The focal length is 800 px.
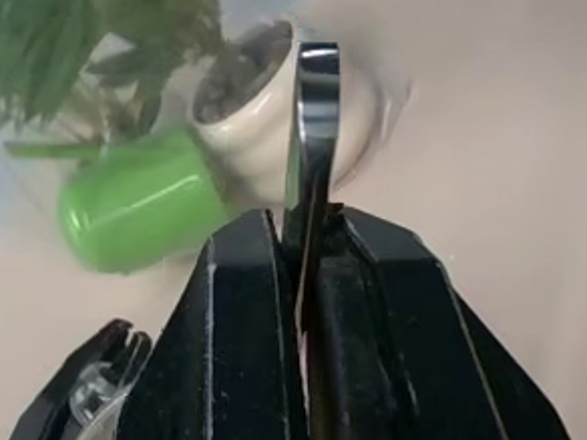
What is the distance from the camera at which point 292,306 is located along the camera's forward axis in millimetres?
71

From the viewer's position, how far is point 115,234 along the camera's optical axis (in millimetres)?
427

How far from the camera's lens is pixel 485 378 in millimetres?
68

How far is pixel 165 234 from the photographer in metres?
0.43

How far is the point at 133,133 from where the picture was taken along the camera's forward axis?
1.366 ft

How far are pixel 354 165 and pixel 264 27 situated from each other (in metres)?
0.09

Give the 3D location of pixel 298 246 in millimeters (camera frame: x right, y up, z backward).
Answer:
(0, -2, -80)

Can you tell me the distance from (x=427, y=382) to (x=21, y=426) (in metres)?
0.20

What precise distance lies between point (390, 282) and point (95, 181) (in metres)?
0.37

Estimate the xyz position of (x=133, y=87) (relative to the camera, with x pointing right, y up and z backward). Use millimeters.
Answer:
(-81, 68, -396)

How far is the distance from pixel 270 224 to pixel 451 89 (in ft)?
1.25

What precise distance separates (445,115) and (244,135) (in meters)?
0.11

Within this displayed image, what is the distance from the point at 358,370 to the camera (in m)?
0.07

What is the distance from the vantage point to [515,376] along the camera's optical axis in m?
0.07

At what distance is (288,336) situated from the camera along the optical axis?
0.222 feet

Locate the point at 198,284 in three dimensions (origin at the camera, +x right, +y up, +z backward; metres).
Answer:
(-0.009, -0.006, -0.076)

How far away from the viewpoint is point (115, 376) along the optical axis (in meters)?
0.23
